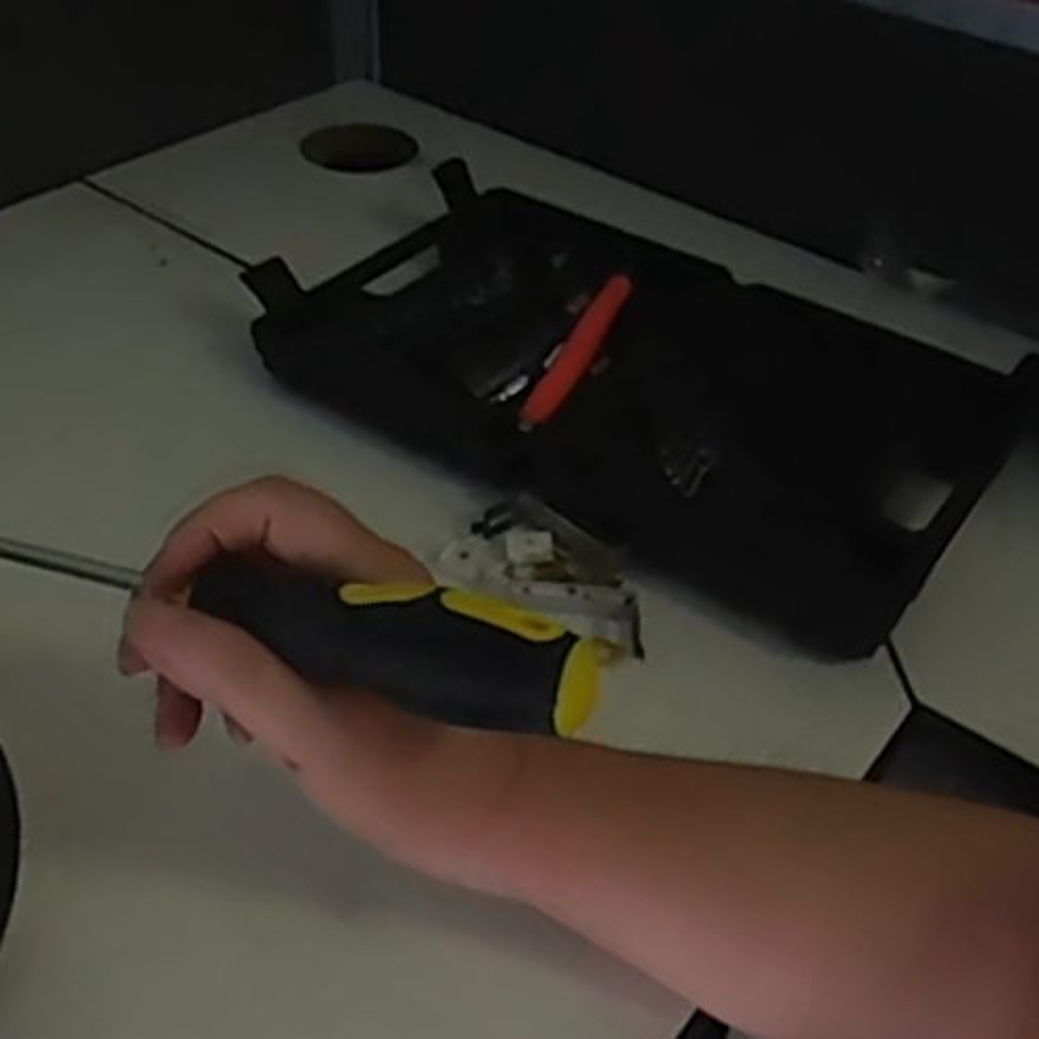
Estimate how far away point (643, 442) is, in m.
0.558
